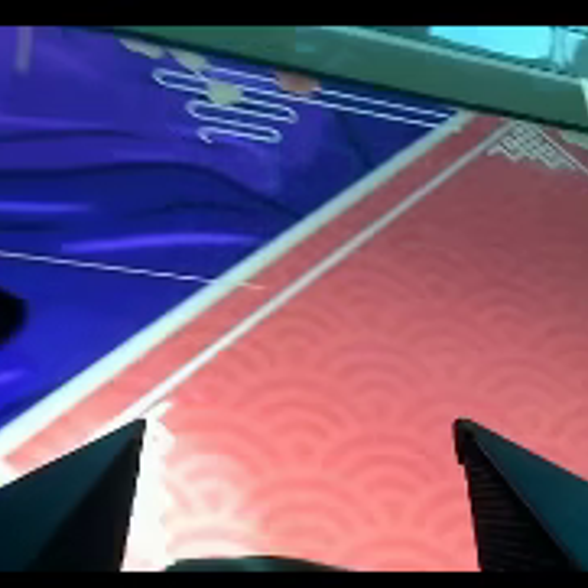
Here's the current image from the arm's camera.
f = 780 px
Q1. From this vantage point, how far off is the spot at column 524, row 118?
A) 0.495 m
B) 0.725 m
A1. B

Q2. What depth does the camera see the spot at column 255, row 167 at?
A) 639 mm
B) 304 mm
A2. A

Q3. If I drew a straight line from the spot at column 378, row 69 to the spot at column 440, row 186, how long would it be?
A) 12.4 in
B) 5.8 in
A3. B

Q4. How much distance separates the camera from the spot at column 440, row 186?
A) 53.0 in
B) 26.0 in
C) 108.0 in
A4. B

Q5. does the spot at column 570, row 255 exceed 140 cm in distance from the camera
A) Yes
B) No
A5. B

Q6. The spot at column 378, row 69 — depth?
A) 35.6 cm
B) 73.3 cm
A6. B

